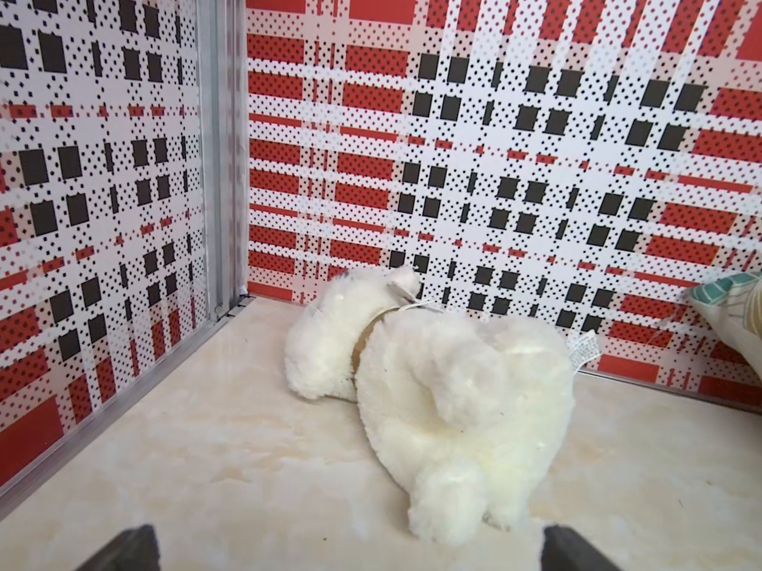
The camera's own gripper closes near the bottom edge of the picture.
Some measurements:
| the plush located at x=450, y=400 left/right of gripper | right |
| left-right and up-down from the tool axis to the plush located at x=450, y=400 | right by 5.8 cm, down by 5.1 cm |
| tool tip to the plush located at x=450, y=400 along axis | 11.8 cm |
